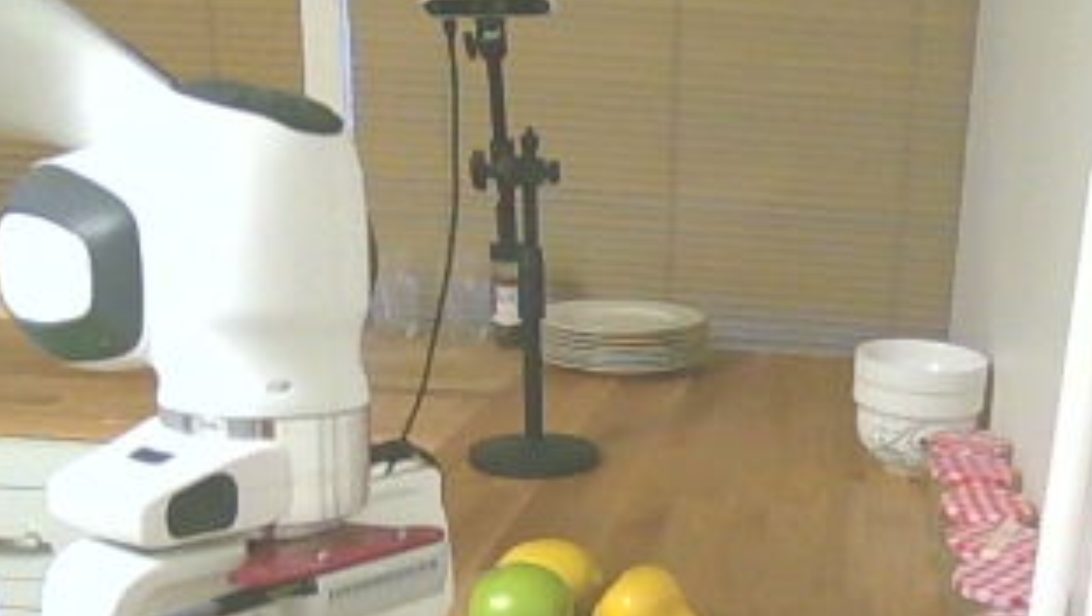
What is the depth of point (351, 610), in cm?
63.3
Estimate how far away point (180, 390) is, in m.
0.556
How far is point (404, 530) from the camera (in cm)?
65.5
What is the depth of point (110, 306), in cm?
55.7
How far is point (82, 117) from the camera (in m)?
0.715
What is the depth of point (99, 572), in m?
0.527
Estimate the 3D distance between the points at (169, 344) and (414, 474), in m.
0.142
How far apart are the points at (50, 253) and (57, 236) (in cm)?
0.9
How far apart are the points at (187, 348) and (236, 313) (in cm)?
2.9
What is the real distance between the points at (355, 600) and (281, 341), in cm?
13.7
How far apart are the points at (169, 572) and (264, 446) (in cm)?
6.2
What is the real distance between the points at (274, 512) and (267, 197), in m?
0.126
